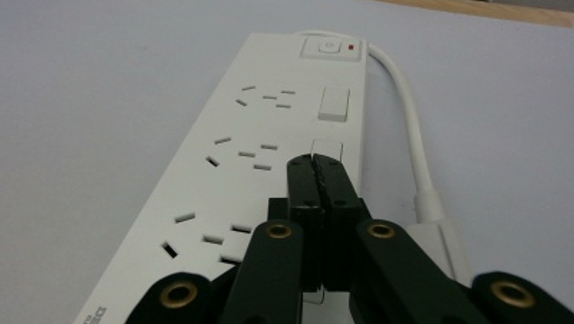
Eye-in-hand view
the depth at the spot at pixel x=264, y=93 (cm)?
Depth: 17.3cm.
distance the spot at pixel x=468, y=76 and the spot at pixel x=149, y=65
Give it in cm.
Roughly 24.0cm in a straight line.
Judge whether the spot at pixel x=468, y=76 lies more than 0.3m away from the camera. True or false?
false
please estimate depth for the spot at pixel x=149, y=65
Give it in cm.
Its depth is about 24.7cm.
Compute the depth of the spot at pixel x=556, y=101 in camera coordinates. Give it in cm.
Maybe 19.7cm.
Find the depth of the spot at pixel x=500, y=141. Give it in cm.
Roughly 17.5cm from the viewpoint.
